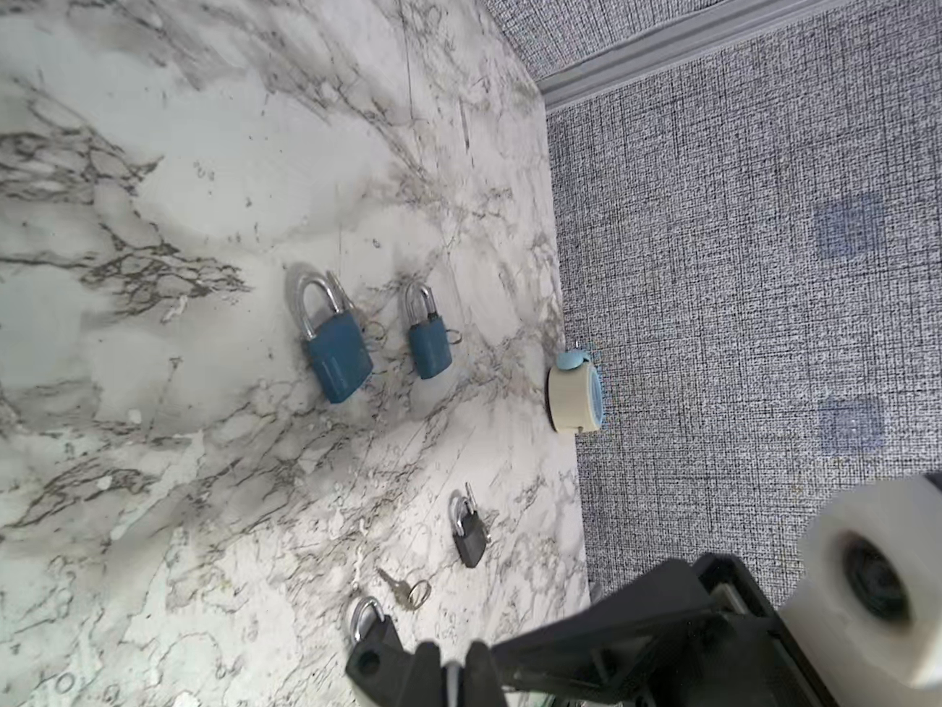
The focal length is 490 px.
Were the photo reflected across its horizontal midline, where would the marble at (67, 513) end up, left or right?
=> left
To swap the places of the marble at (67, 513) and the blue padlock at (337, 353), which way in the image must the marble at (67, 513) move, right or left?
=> right
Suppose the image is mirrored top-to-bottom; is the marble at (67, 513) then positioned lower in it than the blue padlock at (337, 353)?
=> no
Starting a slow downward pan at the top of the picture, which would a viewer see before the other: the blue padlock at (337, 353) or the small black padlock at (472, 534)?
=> the blue padlock
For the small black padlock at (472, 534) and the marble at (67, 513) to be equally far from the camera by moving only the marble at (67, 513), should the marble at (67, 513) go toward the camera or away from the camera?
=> away from the camera
